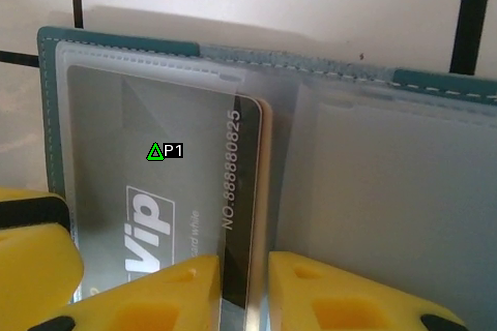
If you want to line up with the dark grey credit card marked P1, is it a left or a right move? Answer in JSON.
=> {"answer": "left"}
